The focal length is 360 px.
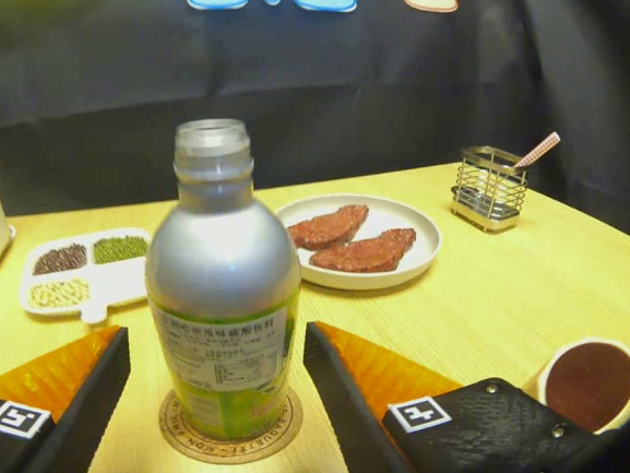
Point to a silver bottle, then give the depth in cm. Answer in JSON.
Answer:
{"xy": [223, 281], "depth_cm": 10.6}

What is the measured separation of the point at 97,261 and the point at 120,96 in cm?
33.5

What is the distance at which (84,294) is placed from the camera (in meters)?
0.281

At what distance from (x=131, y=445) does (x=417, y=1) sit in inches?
37.60

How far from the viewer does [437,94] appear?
2.526ft

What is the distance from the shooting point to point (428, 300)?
0.320 meters

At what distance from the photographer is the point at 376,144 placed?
0.752m

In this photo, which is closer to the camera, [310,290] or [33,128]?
[310,290]

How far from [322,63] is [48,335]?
65.8 centimetres

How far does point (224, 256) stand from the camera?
10.8 centimetres

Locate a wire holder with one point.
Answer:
(491, 188)

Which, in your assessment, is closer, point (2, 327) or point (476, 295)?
point (2, 327)

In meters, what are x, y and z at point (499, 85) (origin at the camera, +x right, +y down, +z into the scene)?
(0.578, -0.458, 0.863)

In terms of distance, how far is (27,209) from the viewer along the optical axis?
1.551ft

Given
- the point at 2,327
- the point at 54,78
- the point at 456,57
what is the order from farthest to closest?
1. the point at 456,57
2. the point at 54,78
3. the point at 2,327

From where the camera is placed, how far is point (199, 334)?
0.113 meters

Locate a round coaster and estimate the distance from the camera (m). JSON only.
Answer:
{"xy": [232, 452], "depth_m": 0.169}

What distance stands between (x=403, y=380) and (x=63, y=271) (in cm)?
34.7

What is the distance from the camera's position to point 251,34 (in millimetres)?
525

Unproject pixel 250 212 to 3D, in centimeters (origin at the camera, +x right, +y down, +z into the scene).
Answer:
(-2.2, -0.9, 11.9)

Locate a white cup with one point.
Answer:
(590, 385)

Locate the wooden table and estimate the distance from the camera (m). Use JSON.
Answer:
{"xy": [512, 297], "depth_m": 0.322}
